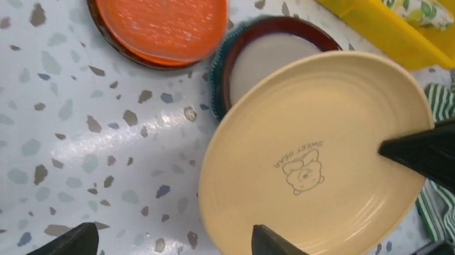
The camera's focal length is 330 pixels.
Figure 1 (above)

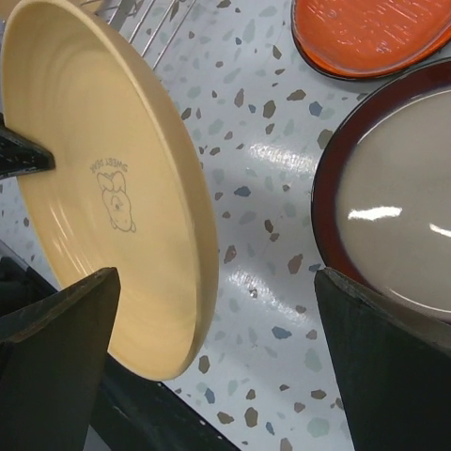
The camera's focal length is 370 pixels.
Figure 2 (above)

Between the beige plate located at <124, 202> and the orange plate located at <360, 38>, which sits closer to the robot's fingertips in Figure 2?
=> the beige plate
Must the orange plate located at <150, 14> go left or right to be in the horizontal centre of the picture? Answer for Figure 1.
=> right
